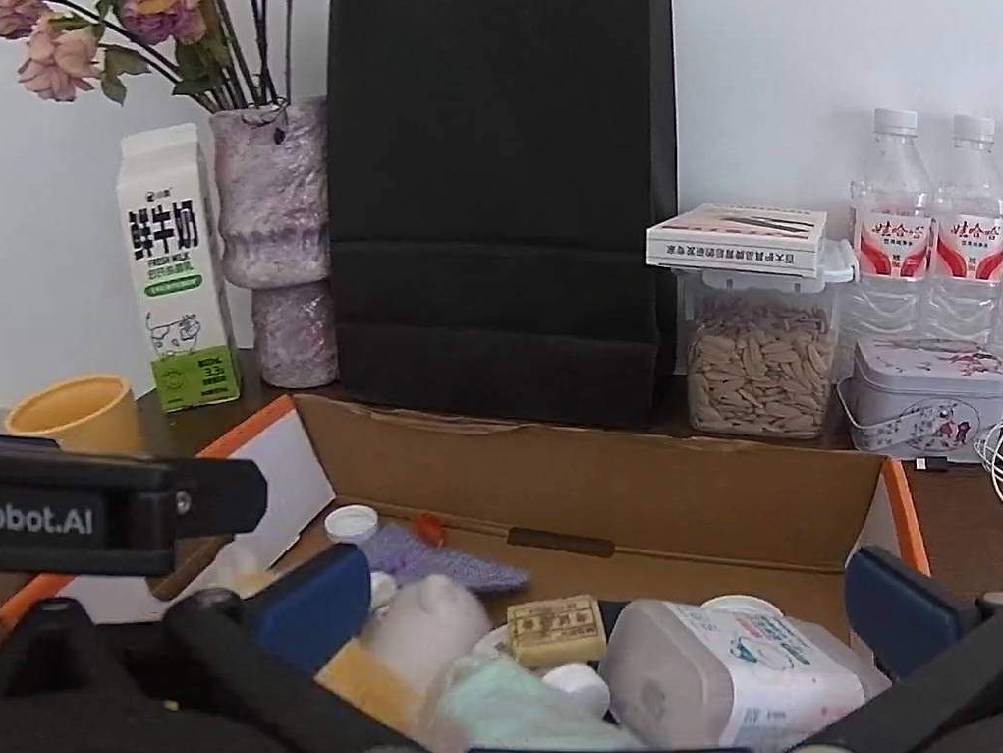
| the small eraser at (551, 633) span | 31 mm |
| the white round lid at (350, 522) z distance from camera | 379 mm |
